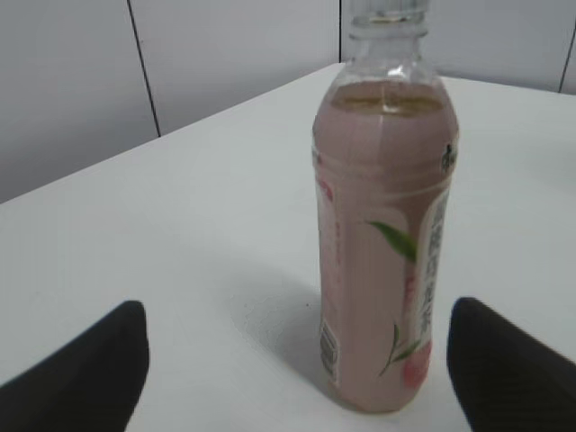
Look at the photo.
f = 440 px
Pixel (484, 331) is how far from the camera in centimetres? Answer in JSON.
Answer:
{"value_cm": 9.0}
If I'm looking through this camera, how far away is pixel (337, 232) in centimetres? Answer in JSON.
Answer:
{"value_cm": 19.9}
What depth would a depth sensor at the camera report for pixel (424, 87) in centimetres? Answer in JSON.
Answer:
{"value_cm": 17.2}
